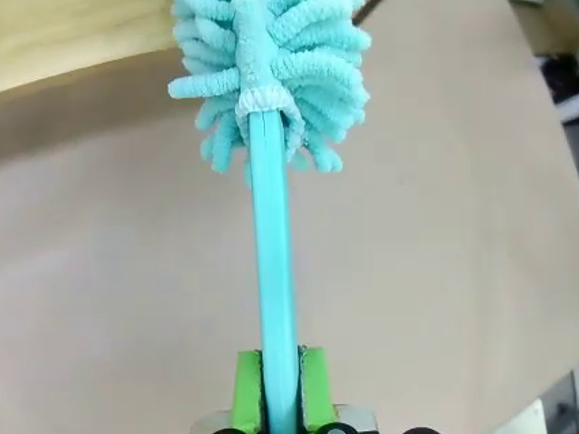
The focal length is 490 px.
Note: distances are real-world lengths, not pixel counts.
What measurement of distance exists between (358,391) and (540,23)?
6.378ft

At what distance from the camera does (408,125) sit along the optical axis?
0.515 metres

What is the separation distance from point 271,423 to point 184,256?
302mm

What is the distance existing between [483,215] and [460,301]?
0.103 meters

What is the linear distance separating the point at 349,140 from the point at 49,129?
0.930 feet

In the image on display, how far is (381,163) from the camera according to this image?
0.494 meters

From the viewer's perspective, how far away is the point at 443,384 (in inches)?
19.00

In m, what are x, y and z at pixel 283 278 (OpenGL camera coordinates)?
(-0.002, -0.016, -0.130)

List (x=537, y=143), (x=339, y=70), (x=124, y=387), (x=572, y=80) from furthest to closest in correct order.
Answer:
(x=572, y=80) → (x=537, y=143) → (x=124, y=387) → (x=339, y=70)

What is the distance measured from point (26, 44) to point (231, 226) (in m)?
0.240

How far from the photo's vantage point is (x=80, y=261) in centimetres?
38.0

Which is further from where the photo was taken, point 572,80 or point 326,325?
point 572,80

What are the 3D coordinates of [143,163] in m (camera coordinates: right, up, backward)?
(-0.125, 0.046, -0.412)

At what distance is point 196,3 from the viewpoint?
13.1cm

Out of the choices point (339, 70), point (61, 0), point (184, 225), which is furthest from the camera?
point (184, 225)

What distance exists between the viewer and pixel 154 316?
1.293 feet

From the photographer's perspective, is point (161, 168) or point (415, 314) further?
point (415, 314)

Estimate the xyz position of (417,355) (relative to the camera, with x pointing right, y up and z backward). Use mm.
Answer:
(132, -139, -476)

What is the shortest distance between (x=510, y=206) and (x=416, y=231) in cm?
14.8

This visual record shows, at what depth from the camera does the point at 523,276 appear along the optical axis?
0.545 meters

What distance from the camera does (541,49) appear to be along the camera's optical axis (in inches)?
71.50

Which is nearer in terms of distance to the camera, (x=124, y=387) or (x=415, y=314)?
(x=124, y=387)

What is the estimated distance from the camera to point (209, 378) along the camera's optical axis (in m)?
0.402
